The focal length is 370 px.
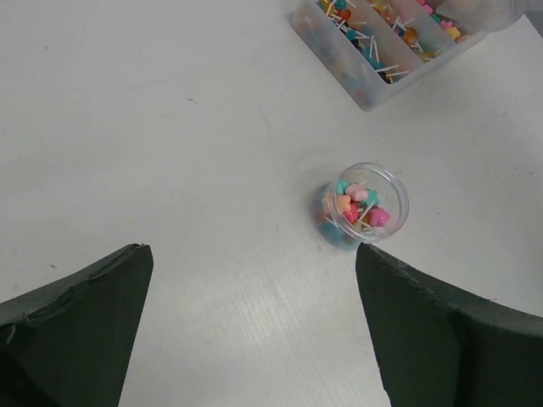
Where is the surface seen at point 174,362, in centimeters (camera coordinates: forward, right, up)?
(34.1, -9.2, -15.0)

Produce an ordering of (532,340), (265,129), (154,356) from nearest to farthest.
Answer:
(532,340)
(154,356)
(265,129)

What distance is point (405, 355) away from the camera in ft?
0.33

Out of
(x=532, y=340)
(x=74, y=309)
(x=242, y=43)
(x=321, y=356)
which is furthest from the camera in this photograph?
(x=242, y=43)

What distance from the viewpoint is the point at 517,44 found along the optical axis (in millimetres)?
621

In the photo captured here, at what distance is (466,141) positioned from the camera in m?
0.52

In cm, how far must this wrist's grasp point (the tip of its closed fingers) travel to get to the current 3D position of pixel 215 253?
24.4

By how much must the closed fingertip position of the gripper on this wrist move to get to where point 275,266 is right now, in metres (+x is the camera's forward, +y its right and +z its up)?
(0.246, 0.012, -0.048)

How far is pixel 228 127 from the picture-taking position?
1.443 ft

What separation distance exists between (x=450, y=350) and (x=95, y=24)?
51.5 centimetres

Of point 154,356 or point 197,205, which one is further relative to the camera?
point 197,205

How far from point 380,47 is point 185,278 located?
395 mm

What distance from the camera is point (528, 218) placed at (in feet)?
1.64

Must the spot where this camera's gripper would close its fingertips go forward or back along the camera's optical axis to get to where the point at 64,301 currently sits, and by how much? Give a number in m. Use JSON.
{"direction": "back", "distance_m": 0.065}

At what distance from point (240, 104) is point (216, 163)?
0.09 meters

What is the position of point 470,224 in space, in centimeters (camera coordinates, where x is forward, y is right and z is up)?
(47.5, 25.2, -2.6)

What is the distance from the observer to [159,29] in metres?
0.47

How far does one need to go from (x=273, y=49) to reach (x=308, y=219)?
9.42 inches

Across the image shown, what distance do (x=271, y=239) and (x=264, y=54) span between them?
0.25 meters

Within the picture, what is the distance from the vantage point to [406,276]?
0.343 ft

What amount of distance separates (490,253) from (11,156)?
563 mm

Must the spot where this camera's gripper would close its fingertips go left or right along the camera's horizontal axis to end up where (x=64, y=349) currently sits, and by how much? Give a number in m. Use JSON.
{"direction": "left", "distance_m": 0.039}

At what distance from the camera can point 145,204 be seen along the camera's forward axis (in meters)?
0.38

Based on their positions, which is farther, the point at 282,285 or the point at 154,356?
the point at 282,285

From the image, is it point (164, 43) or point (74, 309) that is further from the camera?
point (164, 43)

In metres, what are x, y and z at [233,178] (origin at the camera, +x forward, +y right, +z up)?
(0.419, -0.043, 0.028)

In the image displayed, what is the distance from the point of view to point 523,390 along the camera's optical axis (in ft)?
0.19
